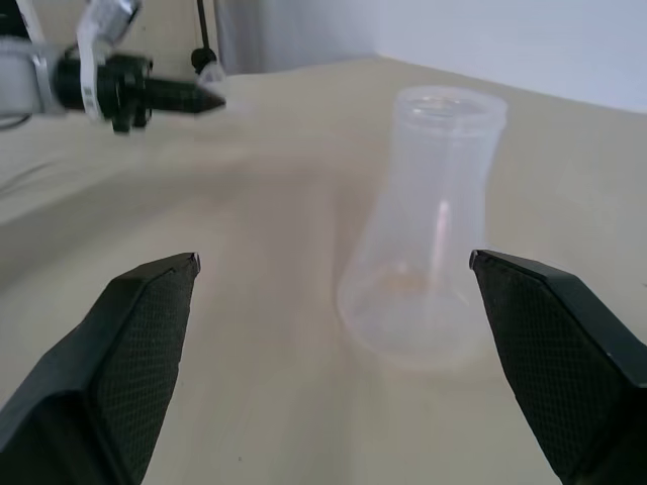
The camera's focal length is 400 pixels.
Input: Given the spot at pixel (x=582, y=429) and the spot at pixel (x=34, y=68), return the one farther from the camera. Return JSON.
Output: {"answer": "spot at pixel (x=34, y=68)"}
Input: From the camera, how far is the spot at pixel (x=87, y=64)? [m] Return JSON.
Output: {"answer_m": 0.296}
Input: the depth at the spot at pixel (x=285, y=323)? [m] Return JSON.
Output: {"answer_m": 0.220}
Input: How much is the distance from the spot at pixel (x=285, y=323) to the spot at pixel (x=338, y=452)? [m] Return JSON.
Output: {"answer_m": 0.076}
